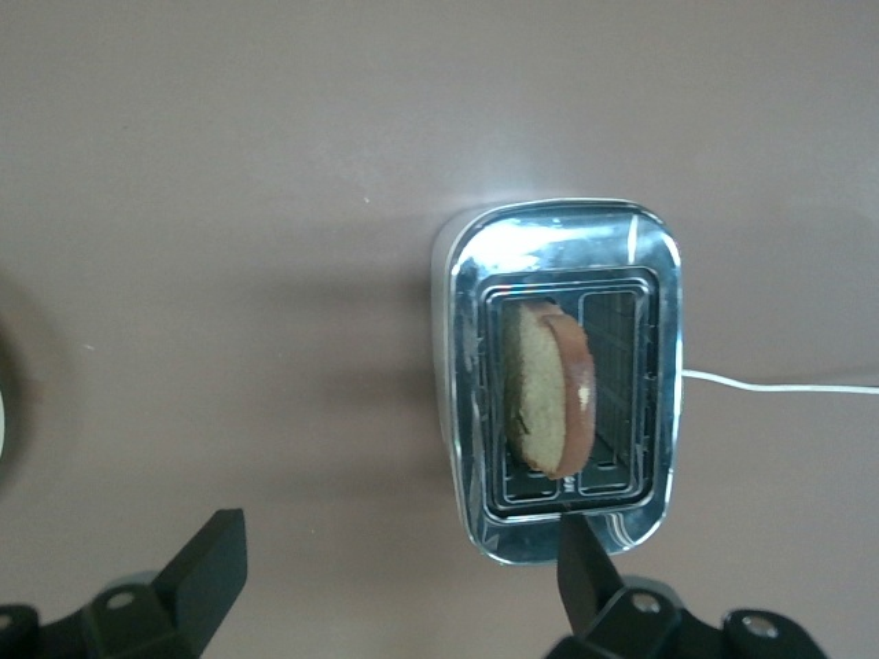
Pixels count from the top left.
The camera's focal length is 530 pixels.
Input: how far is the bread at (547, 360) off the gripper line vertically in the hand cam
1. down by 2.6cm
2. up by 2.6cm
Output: 2
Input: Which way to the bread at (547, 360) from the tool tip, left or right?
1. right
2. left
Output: 1
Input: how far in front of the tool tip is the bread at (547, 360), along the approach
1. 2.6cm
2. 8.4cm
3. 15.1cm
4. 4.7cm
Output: 3
